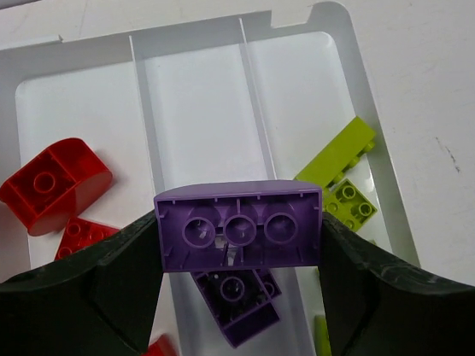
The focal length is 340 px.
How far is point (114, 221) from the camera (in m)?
0.244
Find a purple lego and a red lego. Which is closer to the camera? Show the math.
Purple lego: at (238, 296), depth ≈ 18.2 cm
Red lego: at (66, 178), depth ≈ 21.0 cm
Depths: 18.2 < 21.0
Closer: purple lego
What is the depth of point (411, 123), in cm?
27.0
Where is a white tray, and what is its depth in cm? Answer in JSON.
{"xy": [227, 98], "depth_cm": 26.4}
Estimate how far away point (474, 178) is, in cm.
26.4
